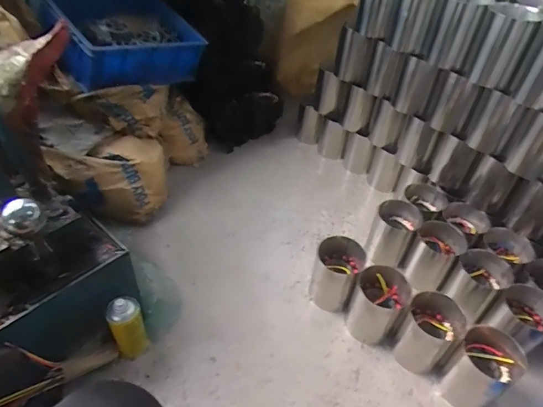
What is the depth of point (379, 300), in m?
0.915
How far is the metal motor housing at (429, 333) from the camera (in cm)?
93.2
